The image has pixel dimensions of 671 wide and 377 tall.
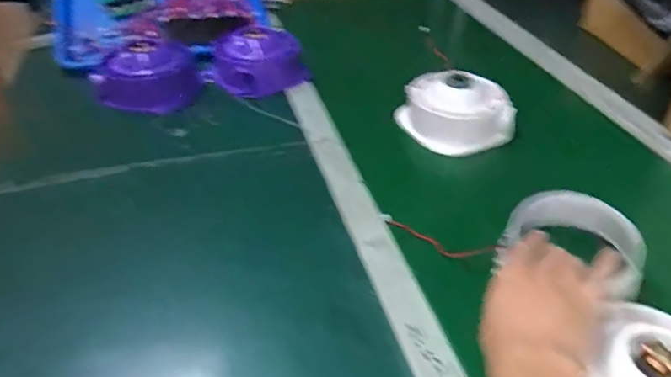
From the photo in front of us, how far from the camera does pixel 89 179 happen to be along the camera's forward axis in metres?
0.66

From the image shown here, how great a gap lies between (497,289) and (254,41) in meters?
0.58

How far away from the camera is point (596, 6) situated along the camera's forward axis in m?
0.99

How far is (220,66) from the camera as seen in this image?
811 mm

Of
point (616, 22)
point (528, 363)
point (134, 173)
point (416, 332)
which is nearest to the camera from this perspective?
point (528, 363)

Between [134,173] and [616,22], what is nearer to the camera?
[134,173]

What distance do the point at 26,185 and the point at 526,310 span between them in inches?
23.52

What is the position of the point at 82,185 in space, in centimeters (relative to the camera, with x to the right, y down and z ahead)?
(-30.6, -0.3, 65.3)

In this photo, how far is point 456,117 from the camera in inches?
26.64

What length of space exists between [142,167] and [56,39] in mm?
623

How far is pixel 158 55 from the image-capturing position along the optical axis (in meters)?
0.80

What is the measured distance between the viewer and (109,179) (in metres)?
0.65

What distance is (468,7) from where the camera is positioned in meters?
1.27

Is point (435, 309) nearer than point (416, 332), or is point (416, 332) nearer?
point (416, 332)

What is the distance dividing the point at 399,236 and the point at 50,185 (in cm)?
48.0

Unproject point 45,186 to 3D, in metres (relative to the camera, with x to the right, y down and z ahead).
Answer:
(-0.355, -0.002, 0.662)

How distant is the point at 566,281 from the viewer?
15.27 inches

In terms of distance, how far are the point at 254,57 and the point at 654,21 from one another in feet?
1.94

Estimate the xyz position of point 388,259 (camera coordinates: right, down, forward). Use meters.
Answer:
(0.055, 0.073, 0.537)

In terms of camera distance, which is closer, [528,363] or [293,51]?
[528,363]

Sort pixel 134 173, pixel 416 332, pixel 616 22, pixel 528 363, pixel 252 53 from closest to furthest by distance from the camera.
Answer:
pixel 528 363 → pixel 416 332 → pixel 134 173 → pixel 252 53 → pixel 616 22

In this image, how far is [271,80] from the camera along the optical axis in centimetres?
84.3

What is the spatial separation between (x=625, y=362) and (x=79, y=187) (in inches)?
23.88
